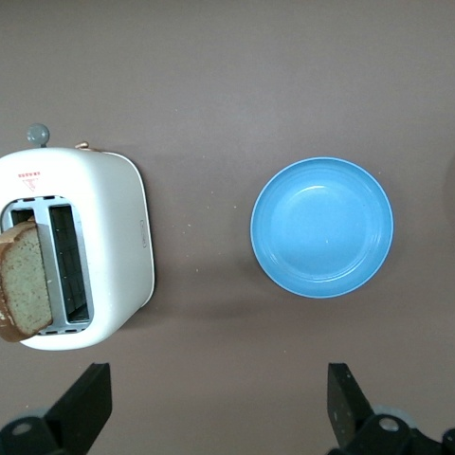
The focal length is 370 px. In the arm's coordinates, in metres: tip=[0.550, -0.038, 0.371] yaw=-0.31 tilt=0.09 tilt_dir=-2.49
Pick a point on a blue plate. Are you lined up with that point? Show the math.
Blue plate: pixel (321, 217)
Going straight down, the gripper lands at: (249, 235)
Error right in the picture ≈ 0.105 m
Error up in the picture ≈ 0.021 m
Picture right, in the arm's axes = (cos(yaw), sin(yaw)) = (cos(-0.31), sin(-0.31)) = (0.952, -0.305)
Picture up, in the arm's axes = (-sin(yaw), cos(yaw)) = (0.305, 0.952)
Move = error right · picture right + error up · picture up = 0.105 · (0.952, -0.305) + 0.021 · (0.305, 0.952) = (0.106, -0.012) m
New position = tip + move = (0.550, -0.038) + (0.106, -0.012) = (0.656, -0.050) m
Length of the move = √(0.106² + (-0.012)²) = 0.107 m
Lined up (within 0.02 m)? 0.107 ≥ 0.02, so no
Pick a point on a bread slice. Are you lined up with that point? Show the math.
Bread slice: pixel (9, 264)
Going straight down, the gripper lands at: (249, 235)
Error right in the picture ≈ -0.213 m
Error up in the picture ≈ 0.009 m (measured in the arm's xy plane; from this camera angle, the point appears below the landing spot)
Picture right, in the arm's axes = (cos(yaw), sin(yaw)) = (cos(-0.31), sin(-0.31)) = (0.952, -0.305)
Picture up, in the arm's axes = (-sin(yaw), cos(yaw)) = (0.305, 0.952)
Move = error right · picture right + error up · picture up = -0.213 · (0.952, -0.305) + 0.009 · (0.305, 0.952) = (-0.200, 0.074) m
New position = tip + move = (0.550, -0.038) + (-0.200, 0.074) = (0.350, 0.036) m
Length of the move = √((-0.200)² + 0.074²) = 0.213 m
Lined up (within 0.02 m)? 0.213 ≥ 0.02, so no
